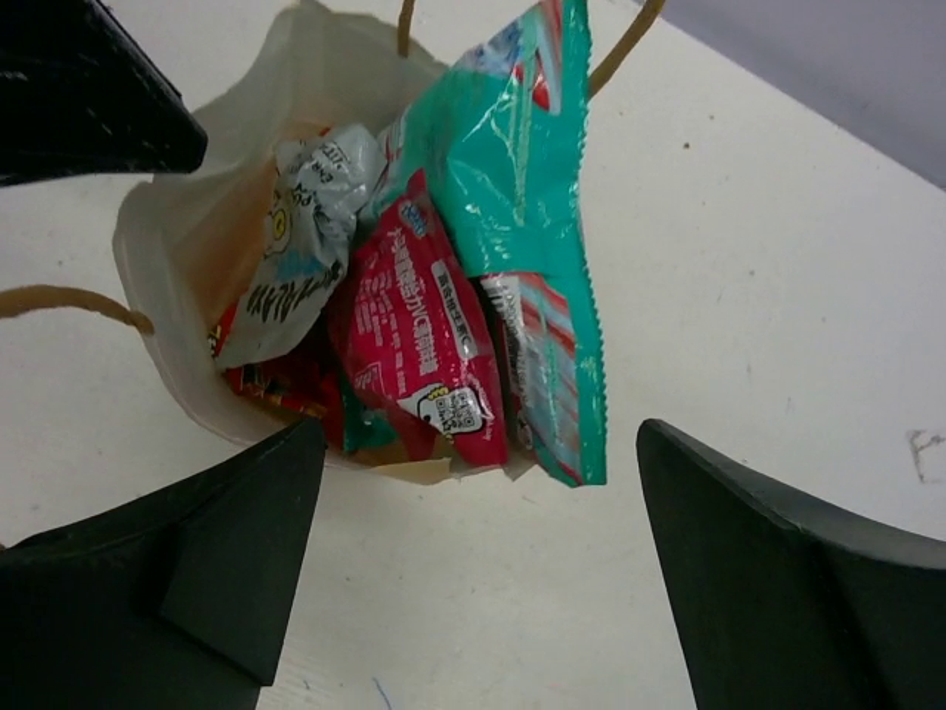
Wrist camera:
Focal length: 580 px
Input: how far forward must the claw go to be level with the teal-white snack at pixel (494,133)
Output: About 64 mm.
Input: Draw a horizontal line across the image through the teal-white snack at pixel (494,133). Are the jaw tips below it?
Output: Yes.
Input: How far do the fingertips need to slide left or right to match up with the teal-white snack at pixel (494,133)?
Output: 4 mm right.
